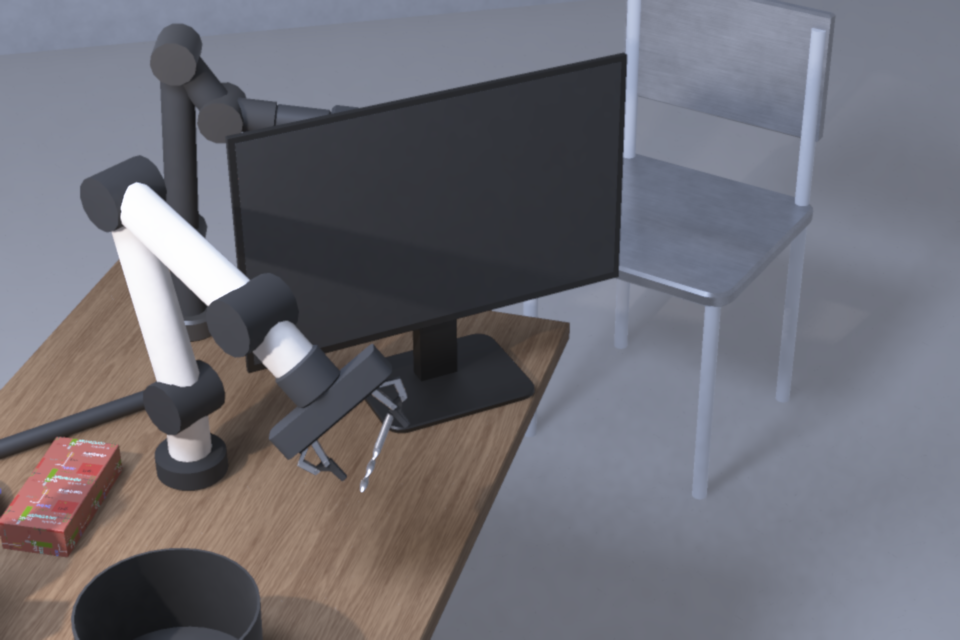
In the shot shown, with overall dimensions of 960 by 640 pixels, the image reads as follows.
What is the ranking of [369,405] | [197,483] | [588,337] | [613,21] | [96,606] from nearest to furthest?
[96,606], [197,483], [369,405], [588,337], [613,21]

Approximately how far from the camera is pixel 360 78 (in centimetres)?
508.8

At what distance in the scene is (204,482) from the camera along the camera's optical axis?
7.512 ft

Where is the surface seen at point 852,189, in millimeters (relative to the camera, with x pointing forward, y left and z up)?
(4518, -925, 324)

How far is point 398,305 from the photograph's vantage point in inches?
94.01

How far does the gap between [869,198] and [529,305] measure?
1348 millimetres

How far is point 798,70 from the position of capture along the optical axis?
132.97 inches

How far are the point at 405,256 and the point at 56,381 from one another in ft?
1.761

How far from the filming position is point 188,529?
87.83 inches

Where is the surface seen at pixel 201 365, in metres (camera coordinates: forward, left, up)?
(2.267, 0.347, -0.057)

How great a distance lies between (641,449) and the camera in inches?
142.08

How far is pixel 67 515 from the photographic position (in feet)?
7.181

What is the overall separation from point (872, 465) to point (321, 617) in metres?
1.748

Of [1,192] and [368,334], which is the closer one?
[368,334]

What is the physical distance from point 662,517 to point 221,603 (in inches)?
59.91

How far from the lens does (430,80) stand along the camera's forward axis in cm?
507.4

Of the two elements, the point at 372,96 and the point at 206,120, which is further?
the point at 372,96
